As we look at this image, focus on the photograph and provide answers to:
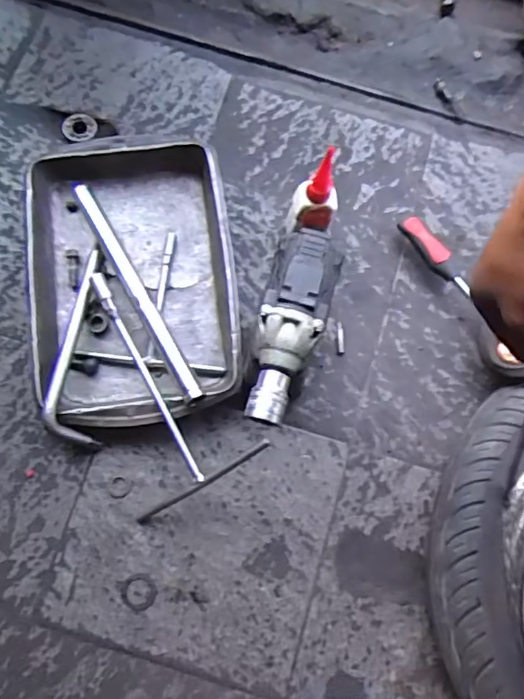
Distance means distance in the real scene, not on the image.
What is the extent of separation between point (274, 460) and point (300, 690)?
0.251 m

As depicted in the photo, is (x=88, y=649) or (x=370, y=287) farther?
(x=370, y=287)

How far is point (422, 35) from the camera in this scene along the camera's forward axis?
0.852 m

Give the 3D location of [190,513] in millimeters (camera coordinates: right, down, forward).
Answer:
(-85, 195, 650)

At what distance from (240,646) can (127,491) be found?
21.7 cm

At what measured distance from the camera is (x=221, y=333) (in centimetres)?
68.9

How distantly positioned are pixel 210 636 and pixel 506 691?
1.011ft

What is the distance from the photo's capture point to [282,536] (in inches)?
25.45

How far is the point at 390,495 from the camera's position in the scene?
66.2 cm

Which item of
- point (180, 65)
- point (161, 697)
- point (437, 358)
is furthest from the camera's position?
point (180, 65)

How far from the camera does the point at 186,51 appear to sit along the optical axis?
80.1 cm

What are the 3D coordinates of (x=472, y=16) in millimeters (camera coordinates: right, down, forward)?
(334, -530, 869)

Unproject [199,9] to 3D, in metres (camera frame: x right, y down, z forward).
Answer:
(-0.099, -0.536, 0.863)

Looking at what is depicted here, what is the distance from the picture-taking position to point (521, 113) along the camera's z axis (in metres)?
0.830

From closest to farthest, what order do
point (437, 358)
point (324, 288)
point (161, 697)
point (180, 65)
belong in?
point (324, 288)
point (161, 697)
point (437, 358)
point (180, 65)

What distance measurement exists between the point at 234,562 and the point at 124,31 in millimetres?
757

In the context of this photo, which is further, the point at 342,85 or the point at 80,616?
the point at 342,85

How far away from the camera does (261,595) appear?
2.071ft

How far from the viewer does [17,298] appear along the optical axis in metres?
0.702

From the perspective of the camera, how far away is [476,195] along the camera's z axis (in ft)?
2.476

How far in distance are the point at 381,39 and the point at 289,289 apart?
24.06 inches

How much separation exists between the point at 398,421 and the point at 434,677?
28.9 cm

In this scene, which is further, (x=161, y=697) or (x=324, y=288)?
(x=161, y=697)
